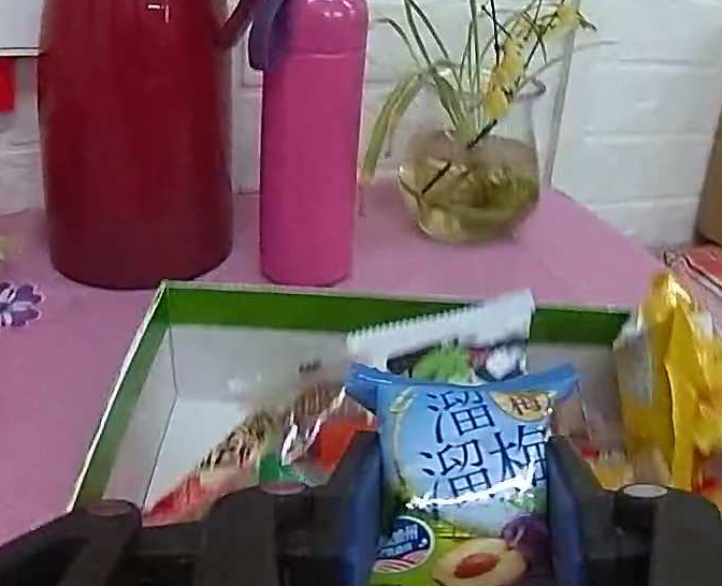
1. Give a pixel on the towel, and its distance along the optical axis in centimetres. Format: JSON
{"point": null, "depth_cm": null}
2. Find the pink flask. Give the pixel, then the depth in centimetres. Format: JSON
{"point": [311, 132], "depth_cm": 48.1}
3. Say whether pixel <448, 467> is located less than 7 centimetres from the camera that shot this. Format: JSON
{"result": false}
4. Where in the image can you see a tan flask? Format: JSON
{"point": null}
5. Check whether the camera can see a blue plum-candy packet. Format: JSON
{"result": true}
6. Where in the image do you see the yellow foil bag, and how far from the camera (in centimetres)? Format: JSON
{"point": [675, 381], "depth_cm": 30.3}
